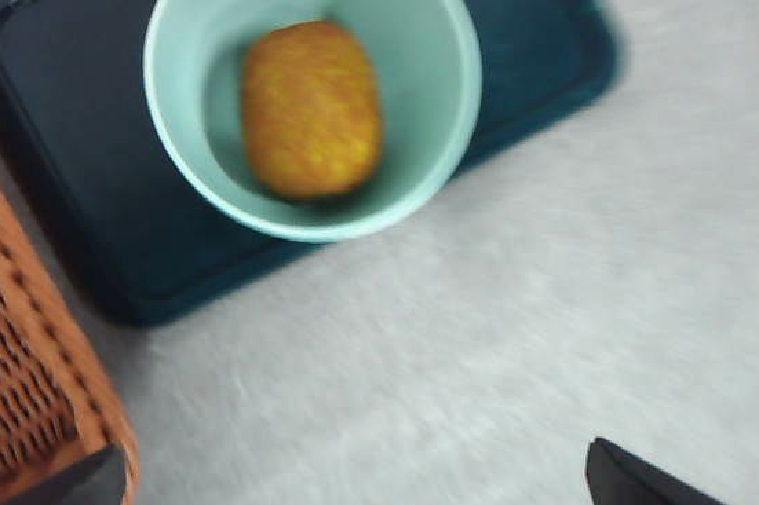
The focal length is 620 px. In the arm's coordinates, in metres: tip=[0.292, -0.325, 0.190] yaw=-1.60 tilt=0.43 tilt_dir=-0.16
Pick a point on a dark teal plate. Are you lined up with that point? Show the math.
Dark teal plate: at (53, 47)
Going straight down, the gripper lands at: (340, 398)
Offset right in the picture ≈ -0.127 m
Offset up in the picture ≈ 0.157 m
Picture right, in the arm's axes = (cos(yaw), sin(yaw)) = (cos(-1.60), sin(-1.60)) = (-0.029, -1.000)
Picture up, in the arm's axes = (-sin(yaw), cos(yaw)) = (1.000, -0.029)
Move = offset right × picture right + offset up × picture up = -0.127 × (-0.029, -1.000) + 0.157 × (1.000, -0.029) = (0.161, 0.122) m
Target = tip + move = (0.292, -0.325) + (0.161, 0.122) = (0.453, -0.203) m
Length of the move = √(0.161² + 0.122²) = 0.202 m
Lined up (within 0.02 m)? 0.202 ≥ 0.02, so no
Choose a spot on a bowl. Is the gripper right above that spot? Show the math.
Bowl: at (413, 26)
Going straight down, the gripper lands at: (340, 398)
Offset right in the picture ≈ 0.030 m
Offset up in the picture ≈ 0.157 m
Picture right, in the arm's axes = (cos(yaw), sin(yaw)) = (cos(-1.60), sin(-1.60)) = (-0.029, -1.000)
Picture up, in the arm's axes = (-sin(yaw), cos(yaw)) = (1.000, -0.029)
Move = offset right × picture right + offset up × picture up = 0.030 × (-0.029, -1.000) + 0.157 × (1.000, -0.029) = (0.156, -0.035) m
Target = tip + move = (0.292, -0.325) + (0.156, -0.035) = (0.448, -0.360) m
Length of the move = √(0.156² + (-0.035)²) = 0.160 m
Lined up (within 0.02 m)? 0.160 ≥ 0.02, so no
